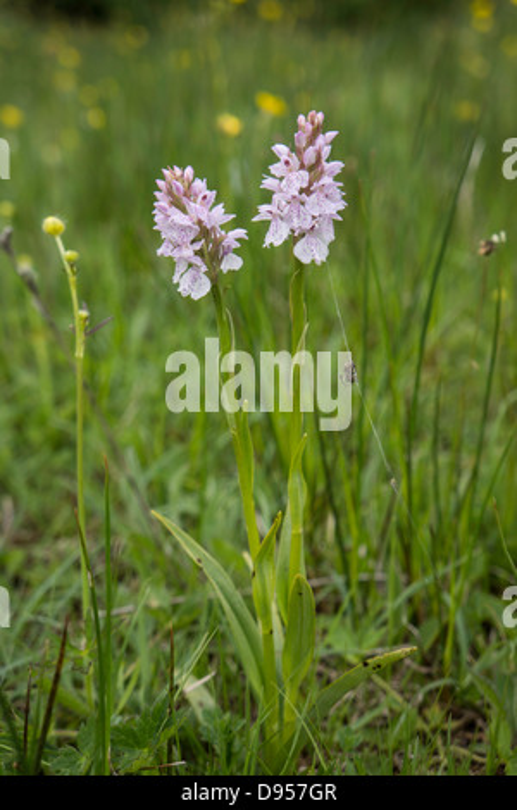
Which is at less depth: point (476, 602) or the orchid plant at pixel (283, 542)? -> orchid plant at pixel (283, 542)
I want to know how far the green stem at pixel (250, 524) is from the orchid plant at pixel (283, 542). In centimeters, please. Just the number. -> 2.3
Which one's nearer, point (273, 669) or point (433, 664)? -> point (273, 669)
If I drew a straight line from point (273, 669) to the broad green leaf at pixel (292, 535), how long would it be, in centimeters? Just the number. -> 5.7
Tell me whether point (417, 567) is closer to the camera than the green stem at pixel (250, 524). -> no
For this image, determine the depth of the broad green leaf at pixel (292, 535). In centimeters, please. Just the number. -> 41.4
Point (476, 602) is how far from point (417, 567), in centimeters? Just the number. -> 3.2
